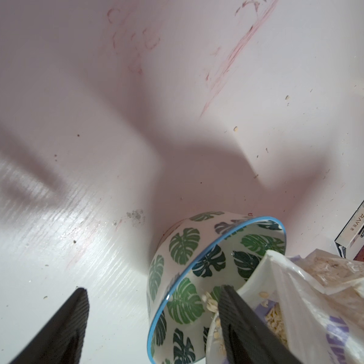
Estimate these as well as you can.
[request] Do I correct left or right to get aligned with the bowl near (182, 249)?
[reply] Right
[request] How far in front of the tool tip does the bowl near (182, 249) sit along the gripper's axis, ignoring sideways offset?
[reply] 1.1 inches
